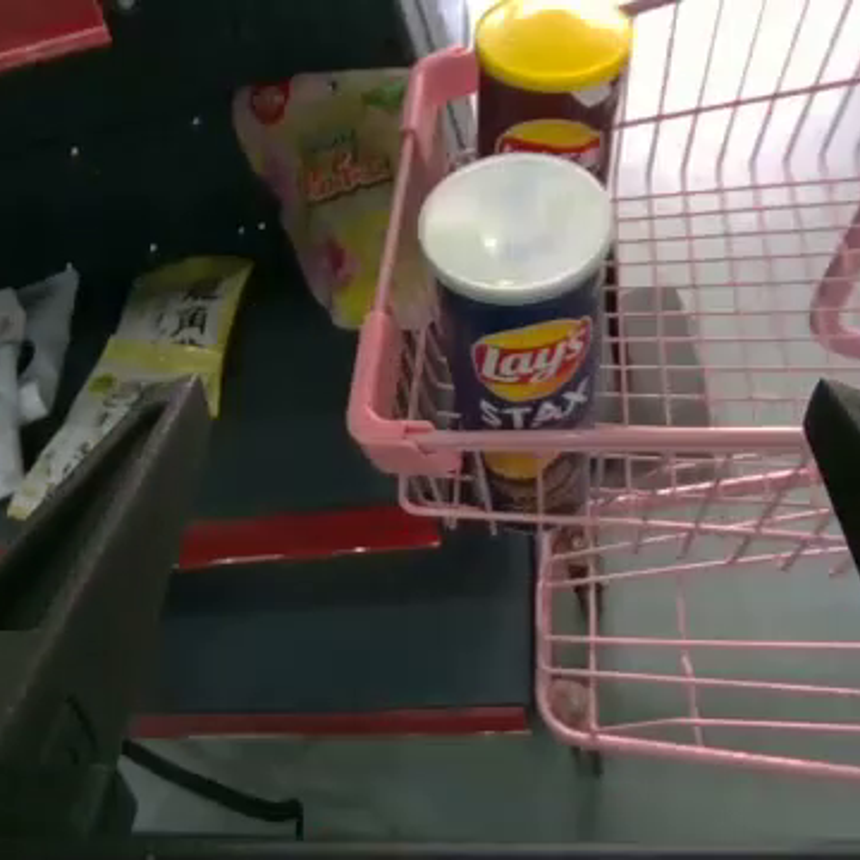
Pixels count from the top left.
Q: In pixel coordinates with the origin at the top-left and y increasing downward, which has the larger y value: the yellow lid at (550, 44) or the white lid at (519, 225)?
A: The white lid
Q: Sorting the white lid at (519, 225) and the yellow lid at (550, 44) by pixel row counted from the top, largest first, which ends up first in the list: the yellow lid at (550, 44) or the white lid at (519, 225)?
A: The white lid
